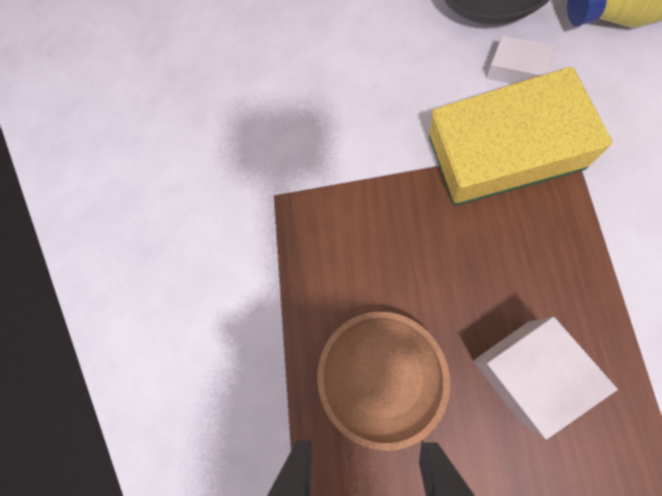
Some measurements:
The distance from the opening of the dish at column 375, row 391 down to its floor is 17 mm.
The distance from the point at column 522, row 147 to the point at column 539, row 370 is 148 mm.
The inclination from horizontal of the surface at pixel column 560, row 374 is 0°.
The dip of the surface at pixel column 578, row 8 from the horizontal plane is 90°.
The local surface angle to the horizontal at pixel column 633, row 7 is 80°.
